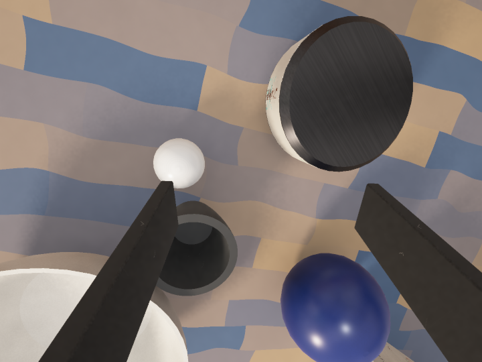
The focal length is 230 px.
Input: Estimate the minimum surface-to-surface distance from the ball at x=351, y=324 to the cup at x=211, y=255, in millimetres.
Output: 50
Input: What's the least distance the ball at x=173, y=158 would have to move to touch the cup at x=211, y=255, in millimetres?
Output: 10
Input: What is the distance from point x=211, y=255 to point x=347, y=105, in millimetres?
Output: 123
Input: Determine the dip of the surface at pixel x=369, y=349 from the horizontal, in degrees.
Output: 8
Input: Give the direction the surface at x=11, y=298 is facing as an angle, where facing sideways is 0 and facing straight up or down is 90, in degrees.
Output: 41
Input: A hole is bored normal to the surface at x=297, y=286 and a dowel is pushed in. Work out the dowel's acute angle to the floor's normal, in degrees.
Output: 89
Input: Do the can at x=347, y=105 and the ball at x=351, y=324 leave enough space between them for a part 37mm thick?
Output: Yes.
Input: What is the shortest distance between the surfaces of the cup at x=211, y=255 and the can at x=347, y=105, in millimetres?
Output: 59
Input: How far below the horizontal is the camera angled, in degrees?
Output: 71
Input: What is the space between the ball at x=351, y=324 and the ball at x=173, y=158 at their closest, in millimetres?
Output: 95
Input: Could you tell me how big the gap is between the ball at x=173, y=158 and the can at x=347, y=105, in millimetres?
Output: 48
